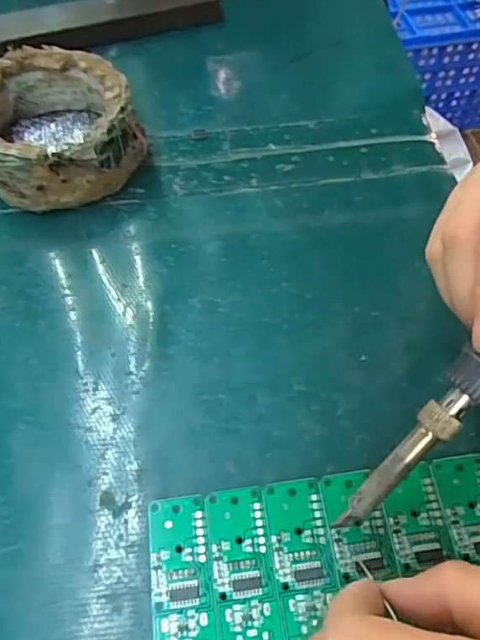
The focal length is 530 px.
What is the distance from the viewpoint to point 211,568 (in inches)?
7.21

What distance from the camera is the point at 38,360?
0.790ft

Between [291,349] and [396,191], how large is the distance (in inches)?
4.44

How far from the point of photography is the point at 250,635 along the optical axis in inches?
6.76

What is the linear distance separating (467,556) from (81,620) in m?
0.14

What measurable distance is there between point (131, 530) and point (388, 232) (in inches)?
7.36

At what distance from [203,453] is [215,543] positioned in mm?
39

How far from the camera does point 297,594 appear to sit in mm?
178

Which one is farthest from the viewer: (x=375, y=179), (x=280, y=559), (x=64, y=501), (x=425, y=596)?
(x=375, y=179)

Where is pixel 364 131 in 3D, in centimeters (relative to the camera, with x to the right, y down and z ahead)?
(7.4, -11.0, 31.1)

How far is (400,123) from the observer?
31.1cm

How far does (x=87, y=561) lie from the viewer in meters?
0.20

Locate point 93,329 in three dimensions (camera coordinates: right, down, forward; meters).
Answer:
(-0.068, 0.005, 0.246)

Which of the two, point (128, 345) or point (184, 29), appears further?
point (184, 29)

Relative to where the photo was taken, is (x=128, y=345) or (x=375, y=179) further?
(x=375, y=179)

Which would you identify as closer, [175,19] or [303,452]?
[303,452]

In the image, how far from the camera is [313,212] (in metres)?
0.28

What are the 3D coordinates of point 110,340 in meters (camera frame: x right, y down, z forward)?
(-0.059, 0.010, 0.243)

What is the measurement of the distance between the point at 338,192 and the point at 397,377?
11.1cm

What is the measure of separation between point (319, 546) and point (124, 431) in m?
0.09

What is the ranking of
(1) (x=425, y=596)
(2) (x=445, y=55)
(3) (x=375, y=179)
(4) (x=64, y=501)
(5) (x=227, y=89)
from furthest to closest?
(2) (x=445, y=55), (5) (x=227, y=89), (3) (x=375, y=179), (4) (x=64, y=501), (1) (x=425, y=596)

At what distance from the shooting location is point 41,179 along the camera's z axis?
0.26m

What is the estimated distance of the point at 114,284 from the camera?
260 millimetres
